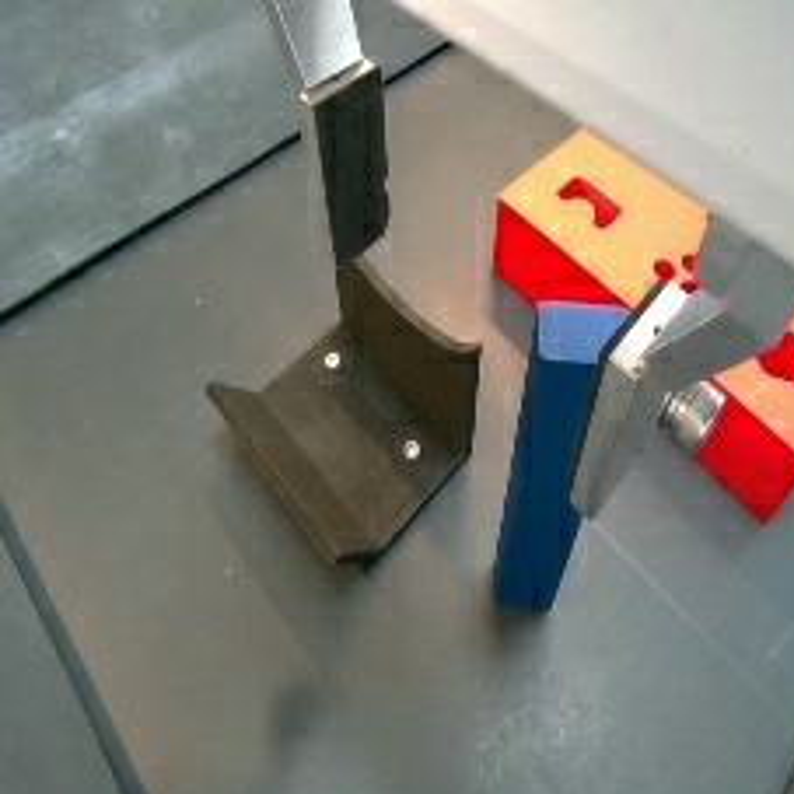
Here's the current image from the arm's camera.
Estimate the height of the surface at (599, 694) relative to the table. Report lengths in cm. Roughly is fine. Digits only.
0

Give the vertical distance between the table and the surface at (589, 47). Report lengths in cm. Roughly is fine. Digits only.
25

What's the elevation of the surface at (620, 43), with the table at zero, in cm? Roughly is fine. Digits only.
25

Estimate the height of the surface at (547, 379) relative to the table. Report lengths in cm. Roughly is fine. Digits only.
14

